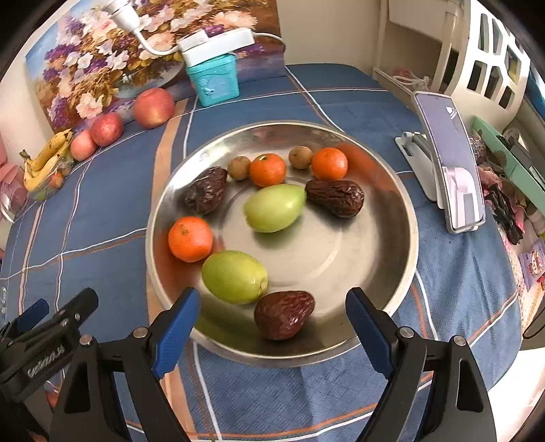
In this image, the stand located at <419, 165> is behind the dark date located at <283, 314> by roughly 8.0 cm.
Between the surface at <248, 97> and the surface at <173, 240>, the one lying at greater depth is the surface at <248, 97>.
Of the surface at <173, 183> and the surface at <345, 355>, nearest the camera position is the surface at <345, 355>.
The actual distance between the round steel plate located at <402, 217> and the surface at <259, 228> is close to 12.2 cm.
Relative to the camera, the round steel plate located at <402, 217> sits at a depth of 15.2 cm.
Seen from the camera, the surface at <259, 228> lies at a depth of 17.1 cm.
